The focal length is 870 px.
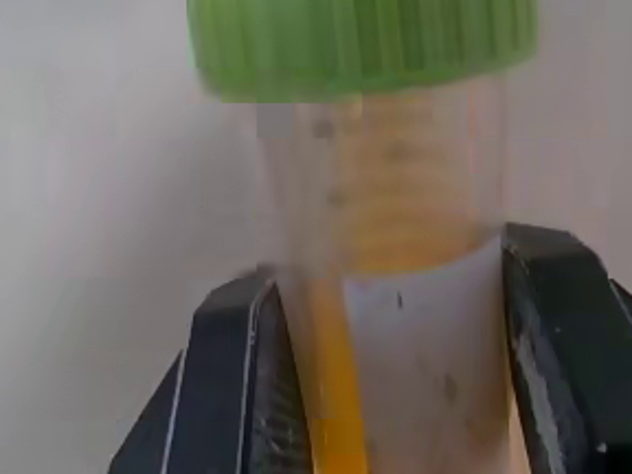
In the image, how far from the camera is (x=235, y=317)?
87 millimetres

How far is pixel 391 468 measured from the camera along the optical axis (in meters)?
0.09

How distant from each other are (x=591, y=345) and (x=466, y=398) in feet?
0.07

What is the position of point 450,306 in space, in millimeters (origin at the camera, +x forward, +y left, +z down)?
(86, -13, 7)

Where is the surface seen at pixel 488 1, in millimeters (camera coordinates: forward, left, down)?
(77, -15, -21)

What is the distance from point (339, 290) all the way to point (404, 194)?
0.01 meters

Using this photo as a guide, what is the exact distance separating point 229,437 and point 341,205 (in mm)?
25

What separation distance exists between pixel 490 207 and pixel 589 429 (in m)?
0.03

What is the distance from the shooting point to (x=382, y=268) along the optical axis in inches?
3.29

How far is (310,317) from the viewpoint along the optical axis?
0.09m

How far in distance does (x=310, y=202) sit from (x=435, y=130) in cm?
1.4

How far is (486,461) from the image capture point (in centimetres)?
9.4

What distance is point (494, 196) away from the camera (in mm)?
91

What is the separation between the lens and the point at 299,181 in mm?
85

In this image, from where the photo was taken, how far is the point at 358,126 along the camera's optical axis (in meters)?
0.08

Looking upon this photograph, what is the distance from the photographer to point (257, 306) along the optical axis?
8.8 centimetres

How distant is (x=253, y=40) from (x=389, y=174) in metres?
0.02

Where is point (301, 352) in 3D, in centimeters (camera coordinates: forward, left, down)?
(9.2, 0.1, 1.2)
